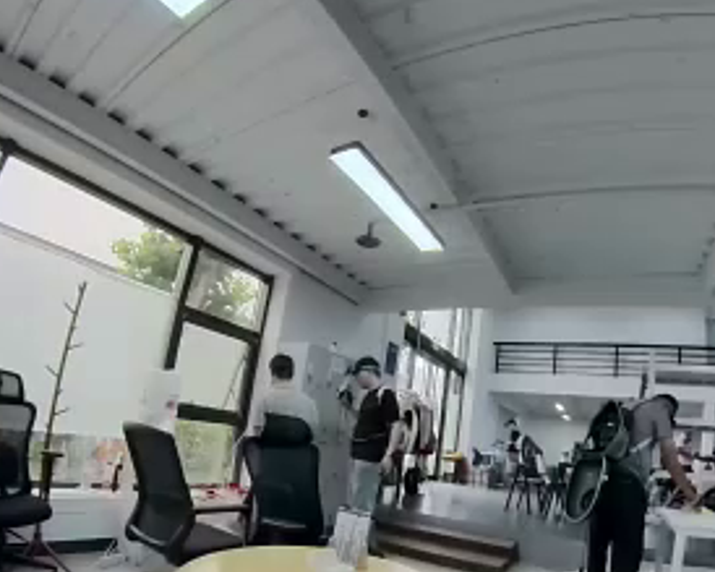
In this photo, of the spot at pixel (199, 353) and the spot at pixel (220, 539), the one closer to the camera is the spot at pixel (220, 539).
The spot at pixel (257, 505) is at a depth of 1.74 m.
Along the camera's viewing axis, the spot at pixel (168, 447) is 1.52 m out.
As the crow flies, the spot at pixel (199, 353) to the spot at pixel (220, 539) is 2.08 m.
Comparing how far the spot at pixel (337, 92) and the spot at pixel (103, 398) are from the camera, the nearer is the spot at pixel (337, 92).
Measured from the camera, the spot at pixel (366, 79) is 1.95 m away.
